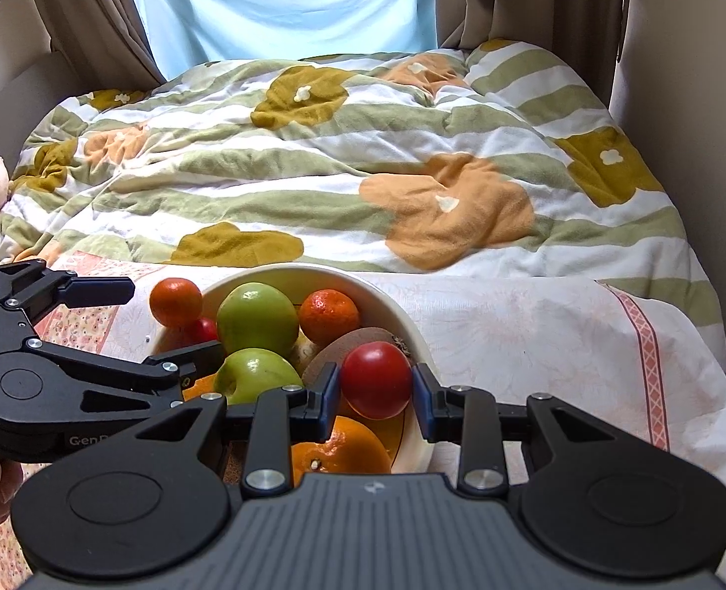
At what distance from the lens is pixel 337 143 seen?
2.237 feet

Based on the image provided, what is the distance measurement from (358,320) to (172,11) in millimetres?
1576

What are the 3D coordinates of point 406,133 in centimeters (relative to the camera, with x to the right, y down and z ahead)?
(8.1, -30.1, 64.6)

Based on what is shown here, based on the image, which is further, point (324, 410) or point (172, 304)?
point (172, 304)

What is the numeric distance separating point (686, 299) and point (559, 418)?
1.673ft

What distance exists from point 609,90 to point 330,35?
1001mm

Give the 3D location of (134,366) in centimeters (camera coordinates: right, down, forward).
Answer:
(-9.5, 3.0, 13.1)

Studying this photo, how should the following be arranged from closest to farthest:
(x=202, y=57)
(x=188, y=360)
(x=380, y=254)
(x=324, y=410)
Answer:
(x=324, y=410) < (x=188, y=360) < (x=380, y=254) < (x=202, y=57)

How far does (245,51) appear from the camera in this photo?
1168 millimetres

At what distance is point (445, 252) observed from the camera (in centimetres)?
52.4

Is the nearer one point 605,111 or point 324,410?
point 324,410

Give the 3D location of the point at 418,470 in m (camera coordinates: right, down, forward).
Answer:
(0.028, 0.090, 0.174)

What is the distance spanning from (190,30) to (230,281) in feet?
4.810

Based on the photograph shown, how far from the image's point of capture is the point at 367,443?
0.173 metres

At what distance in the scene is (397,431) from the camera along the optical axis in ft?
0.690

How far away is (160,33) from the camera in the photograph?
1084mm

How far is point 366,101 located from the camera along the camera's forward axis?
68.4 centimetres

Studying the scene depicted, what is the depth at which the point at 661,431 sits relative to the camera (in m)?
0.184

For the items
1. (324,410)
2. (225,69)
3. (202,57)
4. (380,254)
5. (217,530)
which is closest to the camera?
(217,530)

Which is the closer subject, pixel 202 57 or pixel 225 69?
pixel 225 69

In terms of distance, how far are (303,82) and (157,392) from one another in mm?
856

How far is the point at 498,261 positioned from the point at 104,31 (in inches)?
62.03

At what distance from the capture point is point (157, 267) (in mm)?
368
